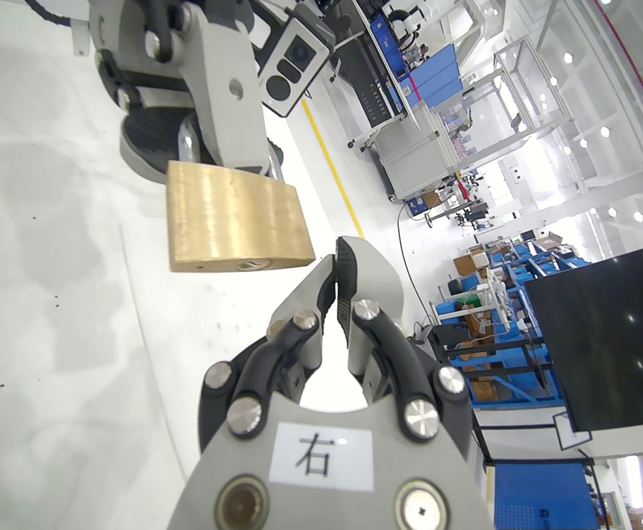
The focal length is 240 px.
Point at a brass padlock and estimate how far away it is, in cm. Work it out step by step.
Position in the image: (235, 226)
Edges: (167, 216), (304, 216)
Apparent size = 304 - 167 = 137 px
Actual size ≈ 4.3 cm
Depth = focal length · actual size / apparent size = 240 · 4.3 / 137 = 7.5 cm
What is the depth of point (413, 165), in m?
3.064
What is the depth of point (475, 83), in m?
2.662
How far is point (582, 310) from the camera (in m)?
1.556
